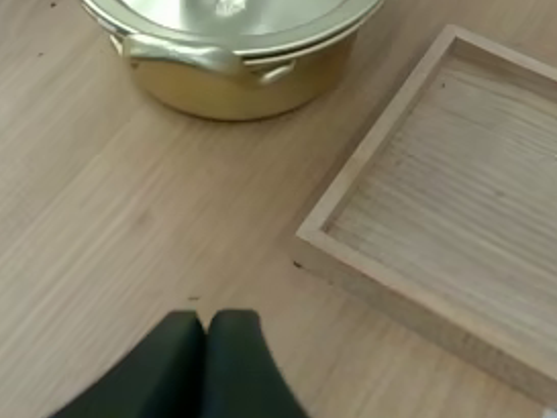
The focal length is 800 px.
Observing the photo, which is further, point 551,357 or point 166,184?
point 166,184

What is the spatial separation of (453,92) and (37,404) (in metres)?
0.25

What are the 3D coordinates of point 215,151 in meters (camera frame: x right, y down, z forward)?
(-0.032, -0.030, 0.407)

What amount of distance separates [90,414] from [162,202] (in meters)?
0.31

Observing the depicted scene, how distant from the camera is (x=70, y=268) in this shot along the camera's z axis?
1.217 feet

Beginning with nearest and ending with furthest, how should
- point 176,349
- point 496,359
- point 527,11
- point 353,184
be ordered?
point 176,349, point 496,359, point 353,184, point 527,11

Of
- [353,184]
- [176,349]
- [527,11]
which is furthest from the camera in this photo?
[527,11]

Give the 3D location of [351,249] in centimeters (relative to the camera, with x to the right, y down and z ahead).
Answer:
(3.2, 1.7, 35.1)

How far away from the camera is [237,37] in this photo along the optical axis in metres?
0.35

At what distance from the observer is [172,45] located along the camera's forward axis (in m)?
0.32

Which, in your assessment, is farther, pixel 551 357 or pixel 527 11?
pixel 527 11

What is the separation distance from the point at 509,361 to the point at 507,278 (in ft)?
0.14

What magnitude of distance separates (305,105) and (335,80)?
2.1 centimetres

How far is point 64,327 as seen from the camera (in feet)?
1.17

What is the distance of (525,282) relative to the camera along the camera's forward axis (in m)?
0.36

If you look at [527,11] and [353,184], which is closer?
[353,184]

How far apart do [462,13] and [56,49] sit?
237mm

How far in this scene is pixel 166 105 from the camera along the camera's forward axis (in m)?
0.42

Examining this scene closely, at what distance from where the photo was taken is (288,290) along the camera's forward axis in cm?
36.5

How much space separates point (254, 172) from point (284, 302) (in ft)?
0.24

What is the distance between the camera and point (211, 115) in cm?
40.8

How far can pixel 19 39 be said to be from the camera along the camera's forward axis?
0.45m

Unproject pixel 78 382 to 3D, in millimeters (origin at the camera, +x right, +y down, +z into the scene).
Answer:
(-83, 72, 342)
